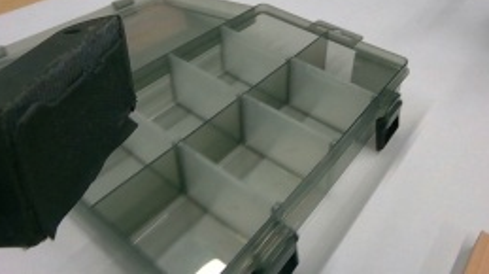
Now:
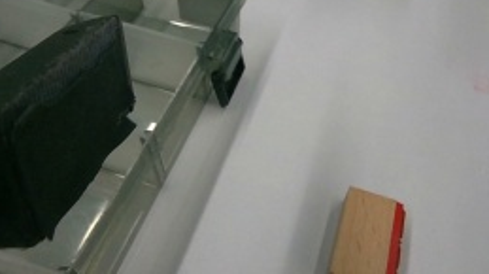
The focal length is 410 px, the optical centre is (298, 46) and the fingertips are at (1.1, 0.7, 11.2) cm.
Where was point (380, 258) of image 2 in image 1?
out of view
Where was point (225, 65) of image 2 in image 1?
[388, 115]
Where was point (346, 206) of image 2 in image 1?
[476, 247]
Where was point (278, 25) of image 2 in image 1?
[428, 103]
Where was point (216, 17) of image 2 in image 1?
[383, 83]
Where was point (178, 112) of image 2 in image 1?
[346, 146]
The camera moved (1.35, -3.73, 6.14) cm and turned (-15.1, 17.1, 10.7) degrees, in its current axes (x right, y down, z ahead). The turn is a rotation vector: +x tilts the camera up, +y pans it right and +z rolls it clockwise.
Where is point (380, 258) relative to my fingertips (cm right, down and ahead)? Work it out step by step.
Match in image 1: out of view, so can't triangulate
Depth by eye ~ 15.1 cm
Right of the camera = (x - centre x) * depth / focal length = (380 - 298) * 15.1 / 410 = 3.0 cm
Down from the camera = (y - centre y) * depth / focal length = (258 - 46) * 15.1 / 410 = 7.8 cm
From the fingertips = (right, down, depth) - fingertips = (3.0, 7.8, 15.1) - (1.1, 0.7, 11.2) = (1.9, 7.1, 3.9) cm
Between the fingers? no
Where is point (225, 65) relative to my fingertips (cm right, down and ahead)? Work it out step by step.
Match in image 1: (388, 115)
Lens distortion: small
Corrected for the turn = (388, 115) rotated by (15.1, -17.1, -10.7) degrees = (265, 0)
Disparity in y = 0 - 65 = -65 px
Pixels from centre = 0 - 46 = -46 px
Depth = (focal length * move down - pixels from centre * move ahead) / disparity = (410 * (-3.73) - (-46) * 6.14) / (-65) = (-1529.3 - (-282.44)) / (-65) = -1246.86 / (-65) = 19.2 cm
Right of the camera = (x - centre x) * depth / focal length = (225 - 298) * 19.2 / 410 = -3.4 cm
Down from the camera = (y - centre y) * depth / focal length = (65 - 46) * 19.2 / 410 = 0.9 cm
From the fingertips = (right, down, depth) - fingertips = (-3.4, 0.9, 19.2) - (1.1, 0.7, 11.2) = (-4.5, 0.2, 8.0) cm
Between the fingers? no
